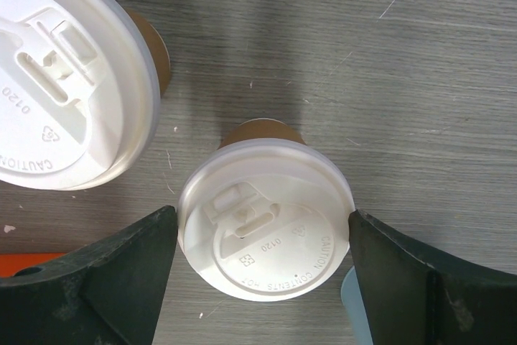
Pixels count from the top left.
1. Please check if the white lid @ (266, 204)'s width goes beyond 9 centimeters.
No.
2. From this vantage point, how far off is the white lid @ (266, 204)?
Depth: 13.2 centimeters.
